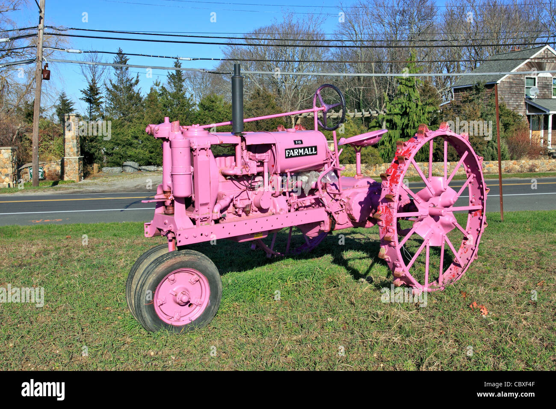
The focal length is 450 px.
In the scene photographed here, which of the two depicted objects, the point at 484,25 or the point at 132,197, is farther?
the point at 484,25

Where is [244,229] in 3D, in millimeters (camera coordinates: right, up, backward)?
(-360, -272, -4852)

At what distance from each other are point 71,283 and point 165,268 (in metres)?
2.27

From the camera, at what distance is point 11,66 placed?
25.0 m

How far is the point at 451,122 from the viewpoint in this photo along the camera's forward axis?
20.5 metres

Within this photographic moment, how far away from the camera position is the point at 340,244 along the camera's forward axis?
25.3 feet

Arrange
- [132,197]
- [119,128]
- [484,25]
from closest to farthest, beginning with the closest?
1. [132,197]
2. [119,128]
3. [484,25]

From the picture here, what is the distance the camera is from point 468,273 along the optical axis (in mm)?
5941

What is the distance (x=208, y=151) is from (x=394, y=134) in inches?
741

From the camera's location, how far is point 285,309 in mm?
4961

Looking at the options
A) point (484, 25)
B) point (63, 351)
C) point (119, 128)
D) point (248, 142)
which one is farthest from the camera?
point (484, 25)

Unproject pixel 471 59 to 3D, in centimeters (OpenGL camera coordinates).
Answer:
(1838, 1379, -4244)

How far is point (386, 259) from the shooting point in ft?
15.8

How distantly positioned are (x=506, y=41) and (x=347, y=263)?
1788 inches

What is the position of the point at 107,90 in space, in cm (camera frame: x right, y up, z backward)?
(-1426, 947, -3728)

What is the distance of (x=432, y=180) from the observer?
5547 mm

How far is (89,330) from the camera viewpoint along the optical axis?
452 cm

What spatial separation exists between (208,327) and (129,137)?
2183 cm

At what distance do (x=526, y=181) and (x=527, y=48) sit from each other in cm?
1750

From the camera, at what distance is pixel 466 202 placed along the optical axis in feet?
44.0

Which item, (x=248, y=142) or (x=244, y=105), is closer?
(x=248, y=142)

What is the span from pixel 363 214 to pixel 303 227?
0.81 metres

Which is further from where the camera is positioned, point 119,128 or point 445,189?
point 119,128
